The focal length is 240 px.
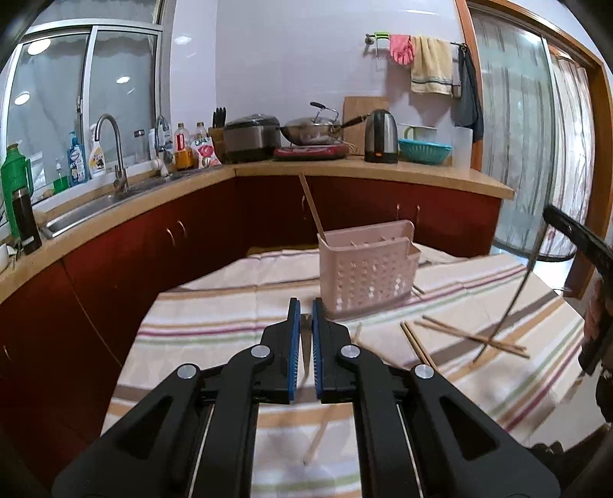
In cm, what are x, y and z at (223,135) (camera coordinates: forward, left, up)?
(112.5, 45.2, 60.9)

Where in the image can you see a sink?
[88,207]

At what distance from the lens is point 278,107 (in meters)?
1.301

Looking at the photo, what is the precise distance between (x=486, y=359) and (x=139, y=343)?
1.984 ft

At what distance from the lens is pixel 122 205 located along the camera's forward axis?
503 mm

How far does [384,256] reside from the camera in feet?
1.161

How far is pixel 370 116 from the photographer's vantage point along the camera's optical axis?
0.802 meters

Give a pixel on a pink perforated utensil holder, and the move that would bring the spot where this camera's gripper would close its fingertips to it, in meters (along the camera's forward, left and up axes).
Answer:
(368,268), offset (0.223, -0.095, 0.003)

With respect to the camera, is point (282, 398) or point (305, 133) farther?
point (305, 133)

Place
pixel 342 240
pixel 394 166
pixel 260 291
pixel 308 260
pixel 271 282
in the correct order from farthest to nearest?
pixel 394 166 > pixel 308 260 > pixel 271 282 > pixel 260 291 > pixel 342 240

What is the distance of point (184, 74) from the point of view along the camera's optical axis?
1067 millimetres

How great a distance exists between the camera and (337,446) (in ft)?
0.654

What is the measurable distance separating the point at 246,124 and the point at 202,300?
0.871 m

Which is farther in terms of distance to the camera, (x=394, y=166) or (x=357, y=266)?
(x=394, y=166)

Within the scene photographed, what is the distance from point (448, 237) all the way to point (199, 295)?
819 mm

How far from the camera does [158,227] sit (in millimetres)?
628

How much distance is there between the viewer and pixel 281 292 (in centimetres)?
47.5

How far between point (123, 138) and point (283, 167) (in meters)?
1.016

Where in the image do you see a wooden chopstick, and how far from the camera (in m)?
(318, 437), 0.212 m

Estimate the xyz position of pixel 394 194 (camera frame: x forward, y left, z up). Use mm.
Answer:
(770, -308, 185)

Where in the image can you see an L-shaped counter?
[383, 169]
